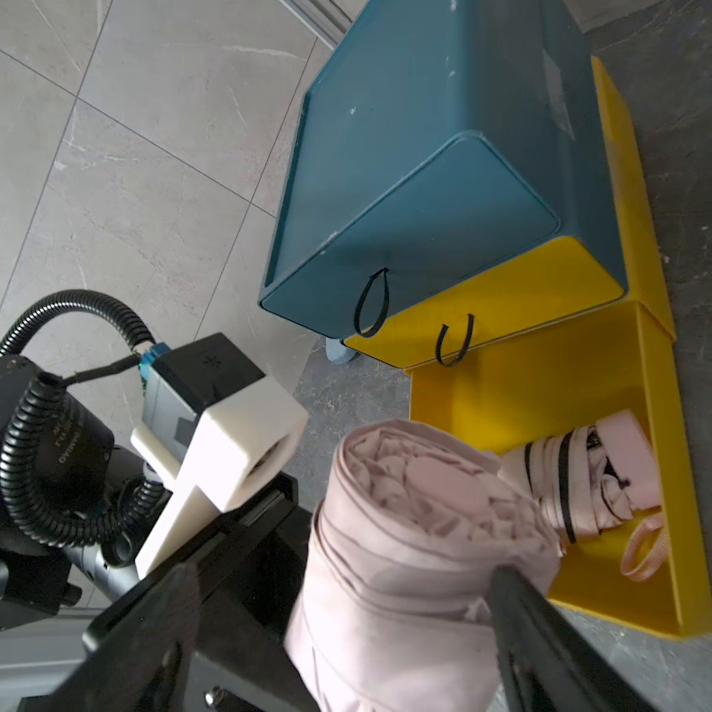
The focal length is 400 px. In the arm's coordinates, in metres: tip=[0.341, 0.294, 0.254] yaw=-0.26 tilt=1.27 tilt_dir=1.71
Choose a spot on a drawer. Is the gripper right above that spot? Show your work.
Drawer: pixel (663, 346)
Where the gripper would land: (655, 625)
Error right in the image ≈ 0.047 m
Error up in the image ≈ 0.139 m
Image right, in the arm's axes = (cos(yaw), sin(yaw)) = (cos(-0.26), sin(-0.26)) = (0.966, -0.257)
Image up, in the arm's axes = (-sin(yaw), cos(yaw)) = (0.257, 0.966)
Move = error right × image right + error up × image up = 0.047 × (0.966, -0.257) + 0.139 × (0.257, 0.966) = (0.081, 0.122) m
Target = tip + move = (0.341, 0.294) + (0.081, 0.122) = (0.422, 0.416) m
Length of the move = √(0.081² + 0.122²) = 0.146 m
Lined up (within 0.02 m)? 0.146 ≥ 0.02, so no
